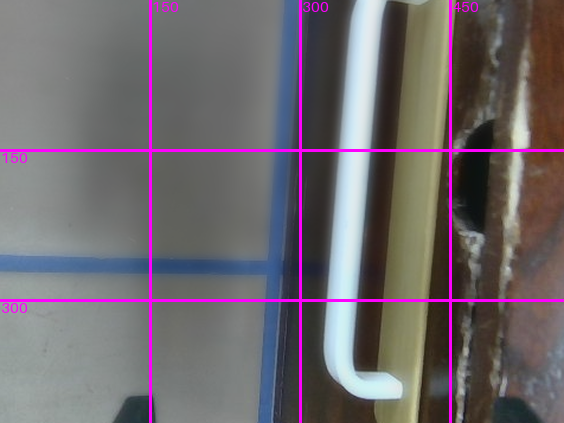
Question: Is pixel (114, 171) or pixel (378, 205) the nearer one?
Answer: Looks like pixel (378, 205).

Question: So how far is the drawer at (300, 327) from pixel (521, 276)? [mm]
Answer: They're about 186 millimeters apart.

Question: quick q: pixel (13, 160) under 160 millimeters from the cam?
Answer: No.

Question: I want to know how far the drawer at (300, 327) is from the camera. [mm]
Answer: About 353 millimeters from the camera.

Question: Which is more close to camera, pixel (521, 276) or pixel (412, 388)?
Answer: Pretty sure it's pixel (521, 276).

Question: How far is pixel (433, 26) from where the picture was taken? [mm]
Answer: It's about 219 millimeters away.

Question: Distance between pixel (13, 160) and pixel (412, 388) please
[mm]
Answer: It comes to 261 millimeters.

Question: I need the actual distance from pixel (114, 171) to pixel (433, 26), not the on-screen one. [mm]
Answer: My estimate is 214 millimeters.

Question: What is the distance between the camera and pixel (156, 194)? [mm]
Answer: 357 millimeters or so.

